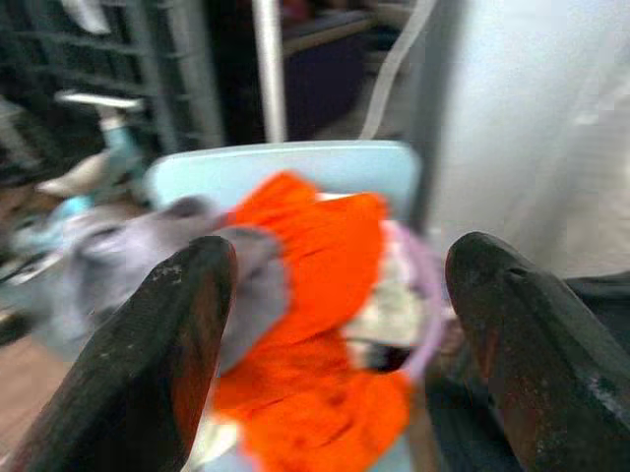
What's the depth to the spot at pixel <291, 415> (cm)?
31.1 cm.
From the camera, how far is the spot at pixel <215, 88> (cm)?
It's roughly 124.2 cm from the lens.
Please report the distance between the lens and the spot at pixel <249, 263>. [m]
I'd estimate 0.361 m.
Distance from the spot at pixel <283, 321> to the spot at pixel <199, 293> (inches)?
Looks like 11.8 in.
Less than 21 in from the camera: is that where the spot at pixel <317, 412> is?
yes
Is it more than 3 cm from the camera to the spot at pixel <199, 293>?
yes
